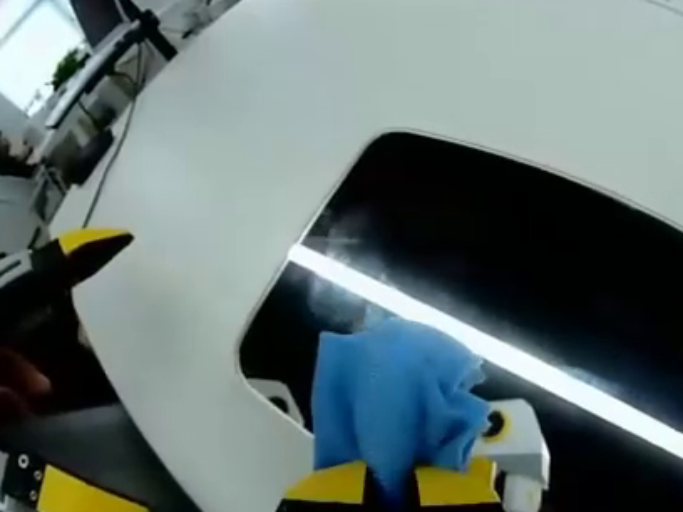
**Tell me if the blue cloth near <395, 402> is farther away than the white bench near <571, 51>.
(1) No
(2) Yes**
(1)

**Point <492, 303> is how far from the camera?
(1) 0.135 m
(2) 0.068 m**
(1)

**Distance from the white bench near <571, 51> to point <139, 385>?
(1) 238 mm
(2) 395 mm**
(2)

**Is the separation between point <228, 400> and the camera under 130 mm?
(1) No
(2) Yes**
(1)

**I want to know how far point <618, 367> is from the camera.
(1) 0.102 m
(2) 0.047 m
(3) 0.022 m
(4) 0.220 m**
(1)

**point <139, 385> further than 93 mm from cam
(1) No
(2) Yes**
(2)

